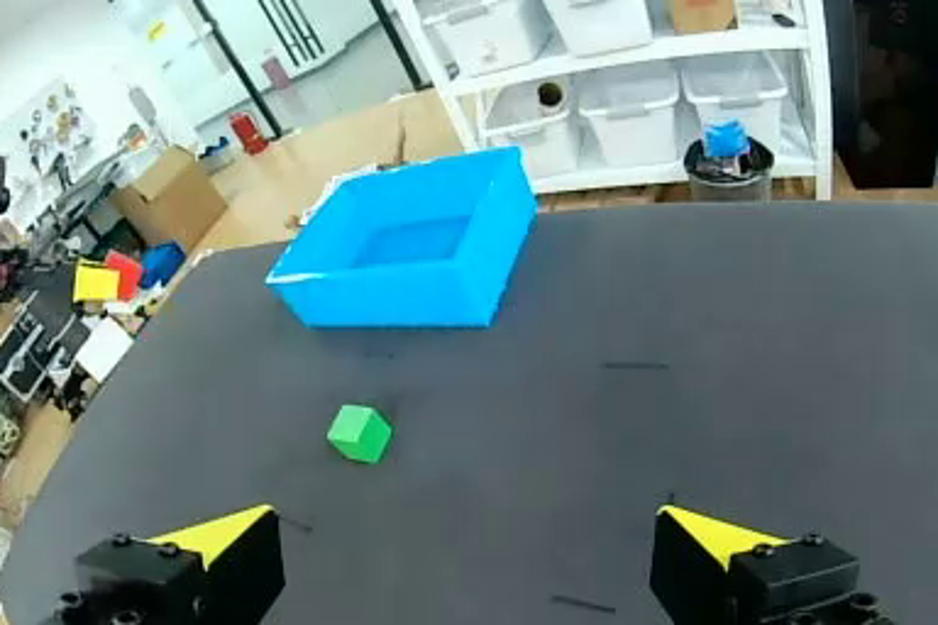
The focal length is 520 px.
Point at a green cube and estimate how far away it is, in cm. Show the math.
Position in the image: (360, 433)
Edge pixels: (332, 419), (387, 446)
Apparent span = √((387 - 332)² + (446 - 419)²) = 61 px
Actual span ≈ 4.5 cm
Distance from the camera = focal length · actual span / apparent span = 520 · 4.5 / 61 = 38.4 cm
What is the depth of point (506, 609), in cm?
25.8
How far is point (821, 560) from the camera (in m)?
0.066
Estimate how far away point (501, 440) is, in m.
0.338
